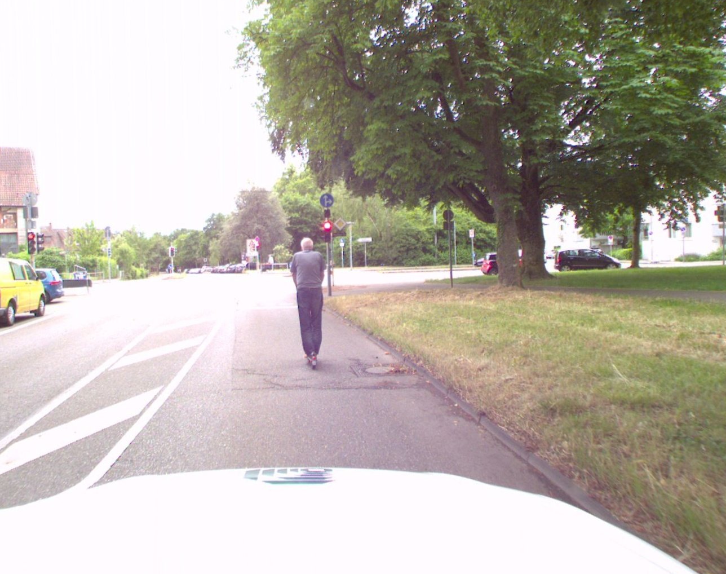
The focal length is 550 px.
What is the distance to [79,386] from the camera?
6.59 meters

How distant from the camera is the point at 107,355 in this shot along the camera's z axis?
9049 millimetres

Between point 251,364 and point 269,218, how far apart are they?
5518cm

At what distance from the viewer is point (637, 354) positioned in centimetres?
653

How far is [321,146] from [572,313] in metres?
10.8

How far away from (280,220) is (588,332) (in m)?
55.9

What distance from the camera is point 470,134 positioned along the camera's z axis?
16.9m

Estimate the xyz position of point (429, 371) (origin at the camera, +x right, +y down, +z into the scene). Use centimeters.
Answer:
(76, 105, 718)

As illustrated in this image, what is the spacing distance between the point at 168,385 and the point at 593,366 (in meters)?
4.88

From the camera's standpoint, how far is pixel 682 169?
1958 centimetres

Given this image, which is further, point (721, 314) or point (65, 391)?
point (721, 314)

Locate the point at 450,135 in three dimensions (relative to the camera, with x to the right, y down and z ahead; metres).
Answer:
(2.26, -4.17, 15.51)

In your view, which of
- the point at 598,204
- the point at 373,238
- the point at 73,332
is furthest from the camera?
the point at 373,238

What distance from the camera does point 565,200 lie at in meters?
28.0

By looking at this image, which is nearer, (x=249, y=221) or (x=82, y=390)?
(x=82, y=390)

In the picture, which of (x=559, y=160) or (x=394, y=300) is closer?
(x=394, y=300)

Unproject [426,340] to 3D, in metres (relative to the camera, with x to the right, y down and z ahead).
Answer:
(0.90, 0.81, 8.90)

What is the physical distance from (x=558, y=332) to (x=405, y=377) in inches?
95.8

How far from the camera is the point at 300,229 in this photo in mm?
70847

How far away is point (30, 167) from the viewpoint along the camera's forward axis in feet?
172

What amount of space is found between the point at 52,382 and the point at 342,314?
8.66 meters

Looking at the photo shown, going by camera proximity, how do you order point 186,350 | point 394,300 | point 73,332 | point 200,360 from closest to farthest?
point 200,360, point 186,350, point 73,332, point 394,300

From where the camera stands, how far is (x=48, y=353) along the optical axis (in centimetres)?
919
